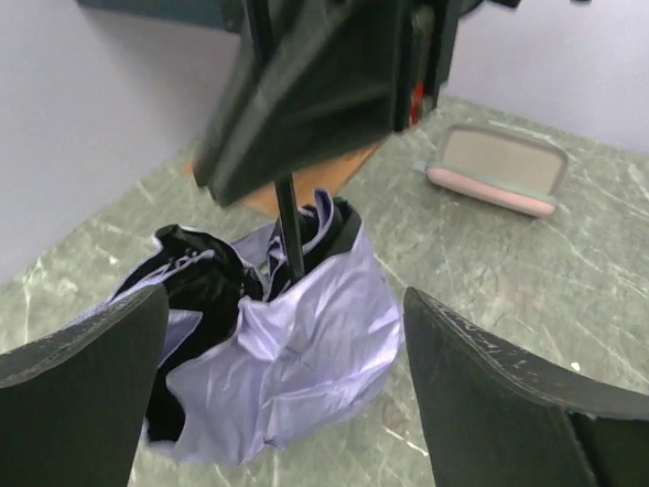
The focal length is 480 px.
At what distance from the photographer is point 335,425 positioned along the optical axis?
0.48m

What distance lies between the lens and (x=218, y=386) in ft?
0.89

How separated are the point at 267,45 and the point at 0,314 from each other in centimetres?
56.0

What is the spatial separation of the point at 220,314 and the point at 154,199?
1.545ft

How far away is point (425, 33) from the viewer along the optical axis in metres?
0.18

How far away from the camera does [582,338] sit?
21.58 inches

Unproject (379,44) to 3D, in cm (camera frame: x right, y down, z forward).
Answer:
(2.0, -7.4, 17.6)

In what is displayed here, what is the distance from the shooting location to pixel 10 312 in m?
0.56

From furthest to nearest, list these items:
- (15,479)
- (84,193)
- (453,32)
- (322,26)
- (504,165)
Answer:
(504,165) > (84,193) > (453,32) > (322,26) > (15,479)

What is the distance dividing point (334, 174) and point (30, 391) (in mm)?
656

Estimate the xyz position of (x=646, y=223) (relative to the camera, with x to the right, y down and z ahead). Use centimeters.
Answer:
(44.2, -2.8, 66.8)

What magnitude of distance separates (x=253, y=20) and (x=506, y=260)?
535 millimetres

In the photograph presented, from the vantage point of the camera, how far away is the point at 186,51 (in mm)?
709

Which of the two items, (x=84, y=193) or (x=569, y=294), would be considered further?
(x=84, y=193)

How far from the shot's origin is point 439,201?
0.69 m

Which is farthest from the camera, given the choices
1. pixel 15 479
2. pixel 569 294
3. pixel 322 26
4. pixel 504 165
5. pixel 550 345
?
pixel 504 165

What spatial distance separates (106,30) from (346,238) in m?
0.50

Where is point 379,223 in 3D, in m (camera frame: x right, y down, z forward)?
(0.075, -0.028, 0.663)

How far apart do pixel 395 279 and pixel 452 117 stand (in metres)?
0.37

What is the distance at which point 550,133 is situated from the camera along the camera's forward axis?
31.86 inches

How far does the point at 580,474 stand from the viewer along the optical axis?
0.06 m

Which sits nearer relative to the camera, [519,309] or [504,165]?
[519,309]

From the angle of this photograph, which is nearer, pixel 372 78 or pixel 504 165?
pixel 372 78
